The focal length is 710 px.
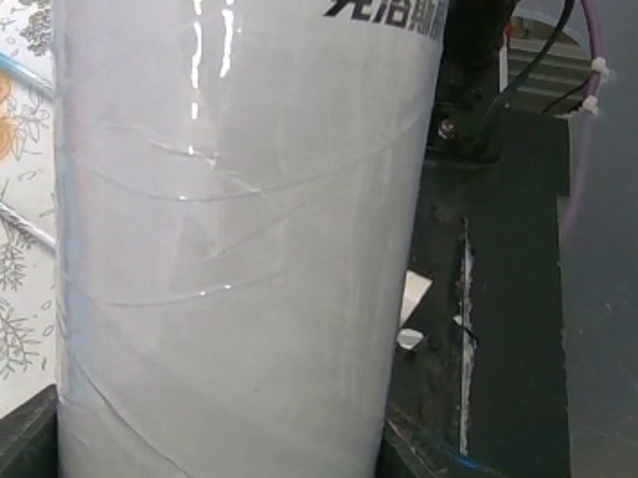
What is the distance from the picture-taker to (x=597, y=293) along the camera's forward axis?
1.407 feet

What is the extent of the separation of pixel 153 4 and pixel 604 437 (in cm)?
36.4

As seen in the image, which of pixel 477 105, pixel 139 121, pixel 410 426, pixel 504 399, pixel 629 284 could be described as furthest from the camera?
pixel 477 105

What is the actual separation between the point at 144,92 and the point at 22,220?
0.337 m

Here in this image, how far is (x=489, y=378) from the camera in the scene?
38.7 centimetres

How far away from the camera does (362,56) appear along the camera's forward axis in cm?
8.9

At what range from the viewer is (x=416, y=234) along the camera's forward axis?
1.421ft

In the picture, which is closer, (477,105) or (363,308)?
(363,308)

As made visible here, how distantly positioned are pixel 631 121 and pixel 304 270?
474mm

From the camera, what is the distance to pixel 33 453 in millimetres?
105

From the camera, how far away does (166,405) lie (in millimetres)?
91

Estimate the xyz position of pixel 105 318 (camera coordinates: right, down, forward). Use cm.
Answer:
(-2.9, 1.1, 9.4)

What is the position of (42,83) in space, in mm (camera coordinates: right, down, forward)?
(-177, -100, 445)

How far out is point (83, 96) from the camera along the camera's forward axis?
9.3 centimetres

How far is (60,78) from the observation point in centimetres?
9.9

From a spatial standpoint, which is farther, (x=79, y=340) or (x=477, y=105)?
(x=477, y=105)

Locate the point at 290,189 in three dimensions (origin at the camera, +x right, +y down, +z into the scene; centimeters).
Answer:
(-0.4, -0.6, 8.8)

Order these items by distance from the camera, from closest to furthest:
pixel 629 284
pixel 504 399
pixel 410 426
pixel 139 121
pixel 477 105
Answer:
pixel 139 121, pixel 410 426, pixel 504 399, pixel 629 284, pixel 477 105

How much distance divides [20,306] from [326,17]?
1.073 ft

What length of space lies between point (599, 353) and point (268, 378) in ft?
1.173

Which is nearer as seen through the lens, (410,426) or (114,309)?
(114,309)

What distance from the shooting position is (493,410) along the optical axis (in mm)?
377

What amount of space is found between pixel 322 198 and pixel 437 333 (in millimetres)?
321
